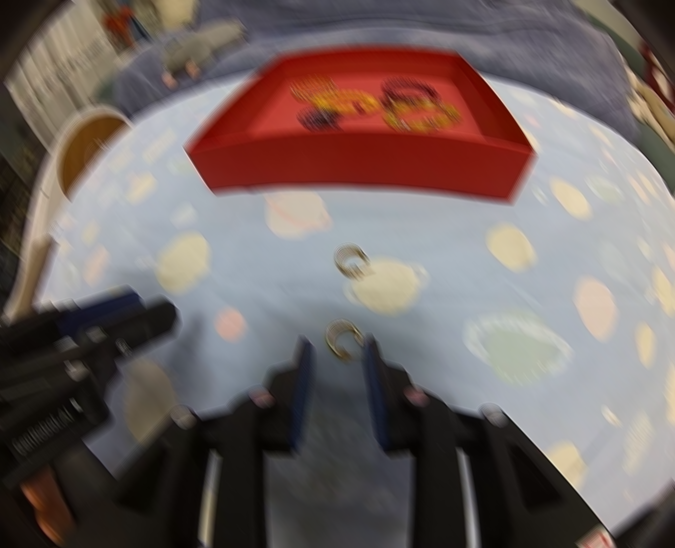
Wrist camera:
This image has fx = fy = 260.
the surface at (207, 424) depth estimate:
6.9 centimeters.
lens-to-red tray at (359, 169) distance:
16.0 centimeters.
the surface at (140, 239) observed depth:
19.3 centimeters.
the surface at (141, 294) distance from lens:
16.4 centimeters.
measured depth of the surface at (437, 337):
12.6 centimeters.
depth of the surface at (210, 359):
13.6 centimeters.
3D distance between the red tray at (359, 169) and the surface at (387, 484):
18.3 centimeters.
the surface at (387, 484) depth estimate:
9.7 centimeters.
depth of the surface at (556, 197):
15.5 centimeters.
